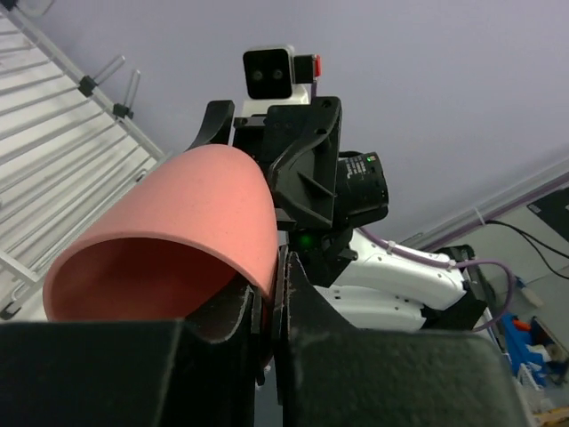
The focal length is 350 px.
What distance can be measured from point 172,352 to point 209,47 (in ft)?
2.117

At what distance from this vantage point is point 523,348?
87.41 inches

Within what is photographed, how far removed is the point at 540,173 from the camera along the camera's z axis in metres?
0.679

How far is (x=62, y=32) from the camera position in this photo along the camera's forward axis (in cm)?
58.6

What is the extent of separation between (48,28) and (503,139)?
0.837 metres

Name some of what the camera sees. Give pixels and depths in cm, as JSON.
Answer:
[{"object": "pink cup", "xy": [178, 222], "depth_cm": 10.5}]

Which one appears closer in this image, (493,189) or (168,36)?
(168,36)

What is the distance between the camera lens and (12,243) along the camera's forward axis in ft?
1.227

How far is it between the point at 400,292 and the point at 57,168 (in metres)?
0.485

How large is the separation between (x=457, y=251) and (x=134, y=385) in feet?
1.775

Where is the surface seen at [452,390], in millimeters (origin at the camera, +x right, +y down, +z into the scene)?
(15, 16, 32)

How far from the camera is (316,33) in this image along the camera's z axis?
573mm

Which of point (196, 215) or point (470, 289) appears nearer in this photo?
point (196, 215)

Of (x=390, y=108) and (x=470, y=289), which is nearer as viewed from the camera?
(x=470, y=289)

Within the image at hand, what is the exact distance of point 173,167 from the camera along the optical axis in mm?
146

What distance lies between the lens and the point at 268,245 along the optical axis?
132 mm

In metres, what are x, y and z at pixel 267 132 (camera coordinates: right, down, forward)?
(-0.018, -0.068, 0.280)

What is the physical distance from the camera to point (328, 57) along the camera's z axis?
591 mm
